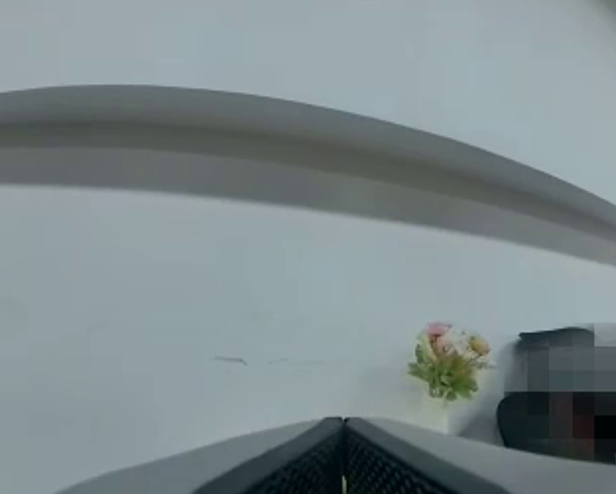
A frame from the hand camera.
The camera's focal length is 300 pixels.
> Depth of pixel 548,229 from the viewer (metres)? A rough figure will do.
0.85 m or so.
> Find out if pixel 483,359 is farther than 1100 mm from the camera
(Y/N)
N
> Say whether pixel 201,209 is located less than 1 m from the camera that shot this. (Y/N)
Y
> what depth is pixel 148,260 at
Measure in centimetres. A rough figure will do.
Close to 64 cm.
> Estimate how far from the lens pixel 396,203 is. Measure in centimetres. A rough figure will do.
It's about 75 cm away.
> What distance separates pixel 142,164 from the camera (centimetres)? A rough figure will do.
I'd say 66 cm.
